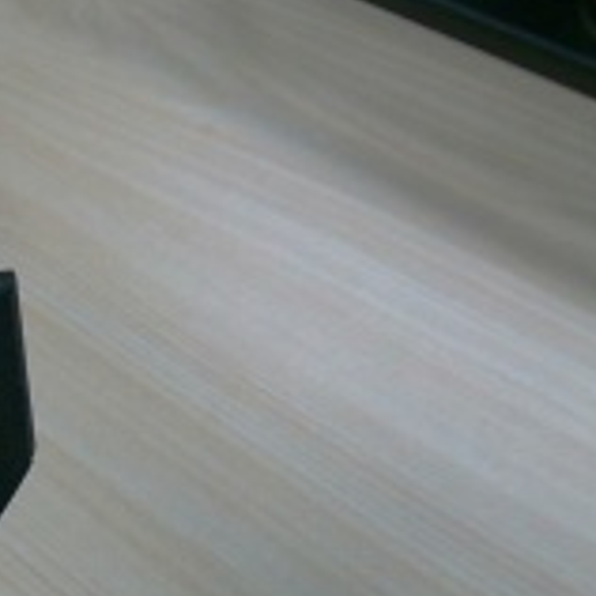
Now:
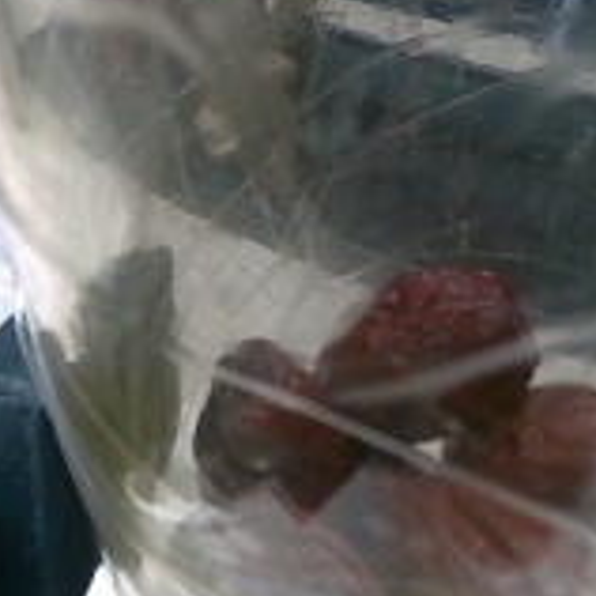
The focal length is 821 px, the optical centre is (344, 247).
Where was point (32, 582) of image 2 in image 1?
moved
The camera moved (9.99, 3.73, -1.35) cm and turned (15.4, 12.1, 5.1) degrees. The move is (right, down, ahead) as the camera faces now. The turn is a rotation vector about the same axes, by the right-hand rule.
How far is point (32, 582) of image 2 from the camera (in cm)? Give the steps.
Match in image 1: it moved, so can't triangulate
Depth by eye ~ 7.2 cm
